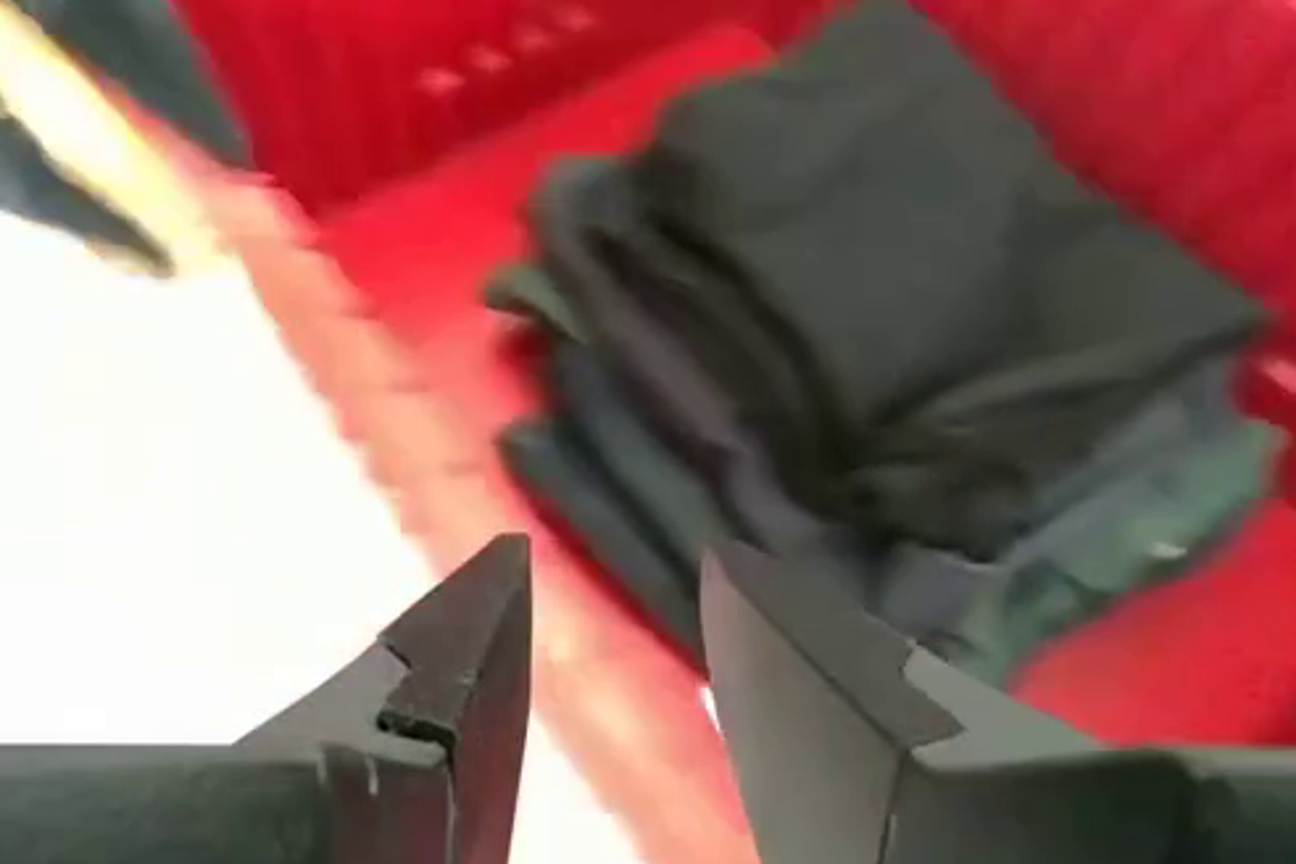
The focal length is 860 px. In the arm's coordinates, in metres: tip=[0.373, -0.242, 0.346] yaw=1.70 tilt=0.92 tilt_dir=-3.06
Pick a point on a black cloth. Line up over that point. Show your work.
Black cloth: at (886, 317)
Spot straight below the gripper: (500, 855)
Error right in the image ≈ 0.140 m
Error up in the image ≈ 0.173 m
Image right, in the arm's axes = (cos(yaw), sin(yaw)) = (cos(1.70), sin(1.70)) = (-0.129, 0.992)
Image up, in the arm's axes = (-sin(yaw), cos(yaw)) = (-0.992, -0.129)
Move = error right × image right + error up × image up = 0.140 × (-0.129, 0.992) + 0.173 × (-0.992, -0.129) = (-0.190, 0.117) m
Goal = tip + move = (0.373, -0.242) + (-0.190, 0.117) = (0.183, -0.125) m
Length of the move = √((-0.190)² + 0.117²) = 0.223 m
Lined up already (within 0.02 m)? 0.223 ≥ 0.02, so no
